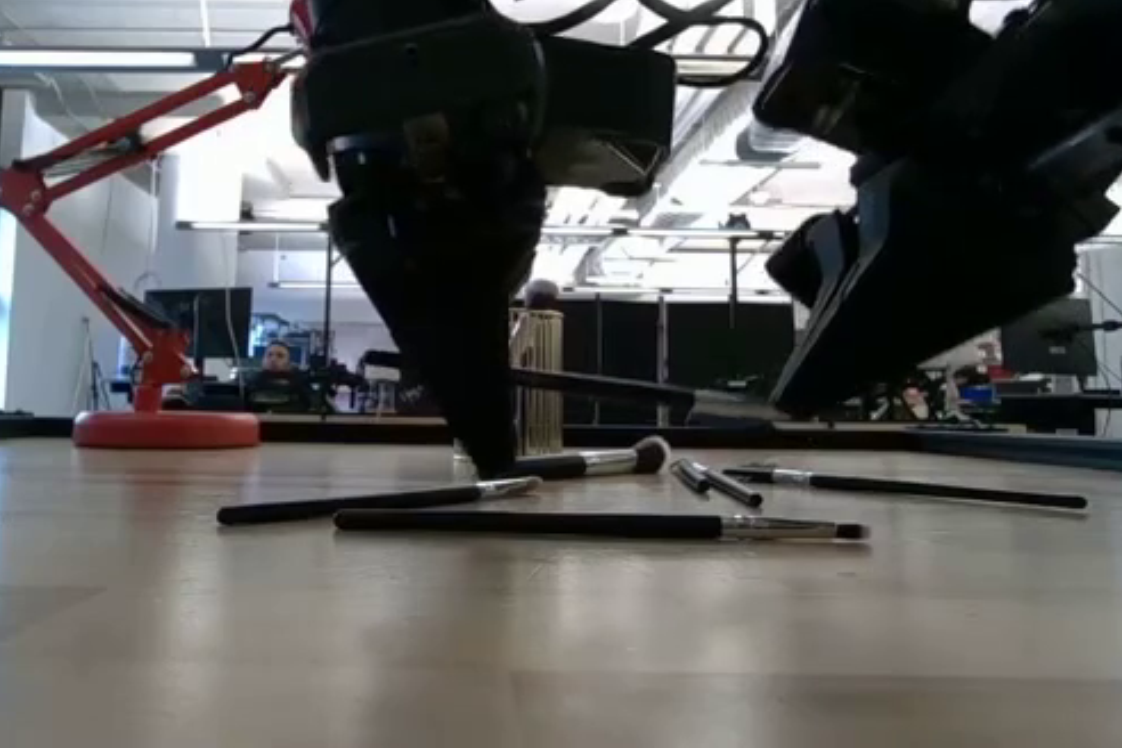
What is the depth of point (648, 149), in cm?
24.4
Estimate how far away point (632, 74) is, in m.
0.232
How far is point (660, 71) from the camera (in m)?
0.233
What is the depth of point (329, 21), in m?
0.246
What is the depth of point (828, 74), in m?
0.244
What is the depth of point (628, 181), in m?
0.271
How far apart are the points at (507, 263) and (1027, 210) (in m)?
0.145
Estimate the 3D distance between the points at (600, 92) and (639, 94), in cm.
1.2
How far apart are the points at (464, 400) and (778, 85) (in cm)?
15.6
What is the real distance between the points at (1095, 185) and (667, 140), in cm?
12.4
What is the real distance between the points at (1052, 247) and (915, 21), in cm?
7.5
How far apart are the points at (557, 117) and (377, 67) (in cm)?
4.3
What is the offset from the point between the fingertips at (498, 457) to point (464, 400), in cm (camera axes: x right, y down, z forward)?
-1.1, -1.9, -0.7
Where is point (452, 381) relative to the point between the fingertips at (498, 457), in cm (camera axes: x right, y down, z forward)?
-1.4, -2.4, -0.7
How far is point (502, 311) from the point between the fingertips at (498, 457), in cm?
4.7
